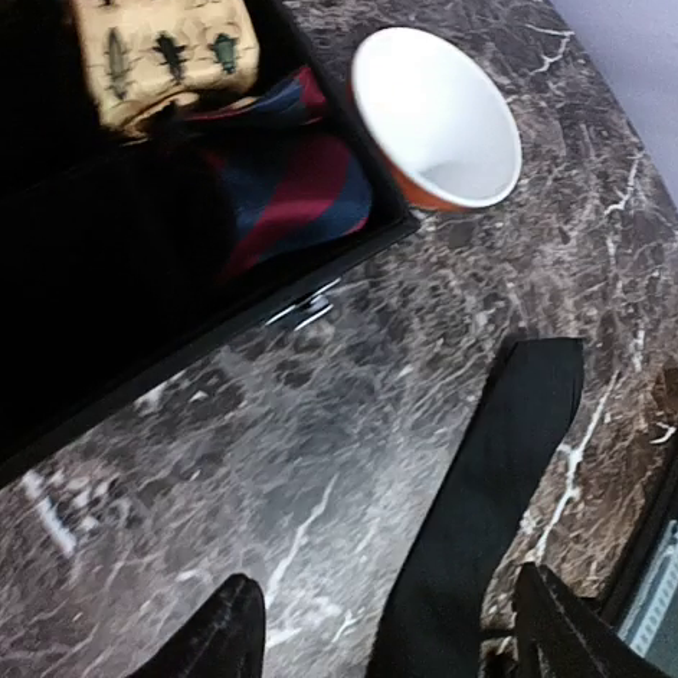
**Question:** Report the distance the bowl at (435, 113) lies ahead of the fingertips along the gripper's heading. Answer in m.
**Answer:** 0.26 m

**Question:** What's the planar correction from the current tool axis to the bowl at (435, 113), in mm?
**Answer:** right 31 mm, then up 97 mm

